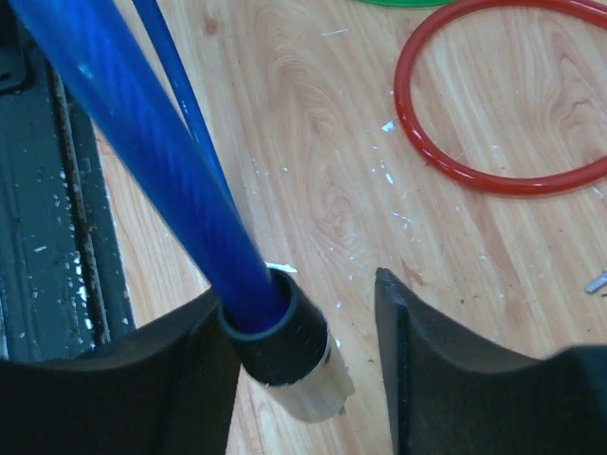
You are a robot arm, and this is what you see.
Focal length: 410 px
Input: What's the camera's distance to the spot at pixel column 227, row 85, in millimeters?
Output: 334 mm.
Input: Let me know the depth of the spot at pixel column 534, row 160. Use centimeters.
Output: 29.2 cm.
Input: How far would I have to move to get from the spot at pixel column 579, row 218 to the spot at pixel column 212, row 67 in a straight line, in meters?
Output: 0.307 m.
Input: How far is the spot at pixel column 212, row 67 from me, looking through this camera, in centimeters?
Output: 33.9 cm.
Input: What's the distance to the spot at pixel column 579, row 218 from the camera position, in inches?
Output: 11.0 in.
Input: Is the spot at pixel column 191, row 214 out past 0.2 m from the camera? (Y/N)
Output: N.
